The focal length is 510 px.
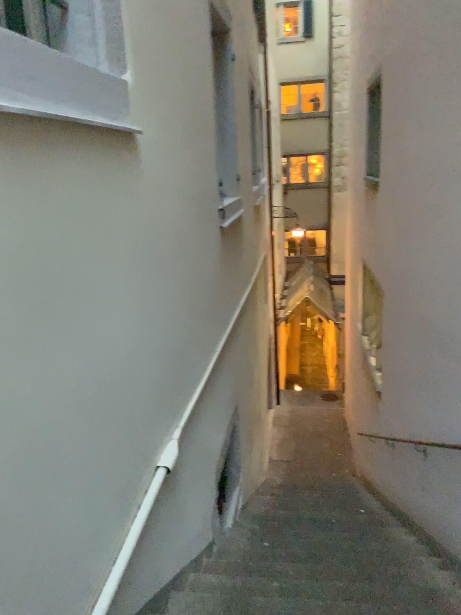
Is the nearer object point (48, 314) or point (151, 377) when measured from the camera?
point (48, 314)

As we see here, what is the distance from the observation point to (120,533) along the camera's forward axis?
78.0 inches

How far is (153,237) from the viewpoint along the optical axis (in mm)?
2430

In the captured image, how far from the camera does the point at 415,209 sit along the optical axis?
13.1 feet

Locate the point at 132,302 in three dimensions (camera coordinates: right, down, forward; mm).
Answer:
(-409, 8, 2137)

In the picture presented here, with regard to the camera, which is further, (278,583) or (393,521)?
(393,521)

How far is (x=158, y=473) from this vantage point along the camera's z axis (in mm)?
2471

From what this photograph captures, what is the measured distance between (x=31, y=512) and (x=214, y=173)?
3.31 metres

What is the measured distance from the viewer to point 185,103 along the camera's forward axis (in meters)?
3.13

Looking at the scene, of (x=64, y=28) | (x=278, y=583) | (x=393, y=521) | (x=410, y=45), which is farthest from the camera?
(x=393, y=521)

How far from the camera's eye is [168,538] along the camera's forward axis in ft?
8.84

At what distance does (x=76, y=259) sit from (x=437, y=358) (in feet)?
9.66

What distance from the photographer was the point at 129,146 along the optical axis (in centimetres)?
212

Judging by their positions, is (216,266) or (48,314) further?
(216,266)

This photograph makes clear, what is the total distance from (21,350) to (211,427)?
8.62ft

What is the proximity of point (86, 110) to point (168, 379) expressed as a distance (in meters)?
1.48

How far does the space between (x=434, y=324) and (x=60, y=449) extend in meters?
3.00

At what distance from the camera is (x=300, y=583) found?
290 cm

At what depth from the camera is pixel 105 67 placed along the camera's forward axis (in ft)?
6.29

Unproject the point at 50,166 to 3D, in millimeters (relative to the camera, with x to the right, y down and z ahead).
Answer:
(-503, -379, 1430)

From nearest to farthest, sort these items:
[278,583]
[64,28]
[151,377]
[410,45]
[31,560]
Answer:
[31,560], [64,28], [151,377], [278,583], [410,45]

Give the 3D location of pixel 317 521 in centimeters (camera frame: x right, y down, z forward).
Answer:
(73, 185, 428)

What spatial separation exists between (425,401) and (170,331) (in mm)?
2276
